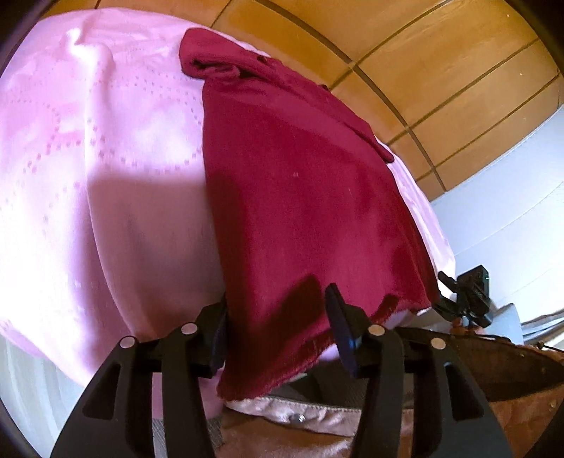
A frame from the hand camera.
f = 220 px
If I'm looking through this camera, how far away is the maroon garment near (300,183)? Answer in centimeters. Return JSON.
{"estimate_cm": 16.0}
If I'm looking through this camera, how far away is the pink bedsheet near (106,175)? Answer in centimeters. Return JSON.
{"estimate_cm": 8.0}
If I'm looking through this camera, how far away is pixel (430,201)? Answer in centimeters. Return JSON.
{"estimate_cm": 122.3}
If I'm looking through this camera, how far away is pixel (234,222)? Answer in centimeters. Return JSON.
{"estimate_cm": 11.3}
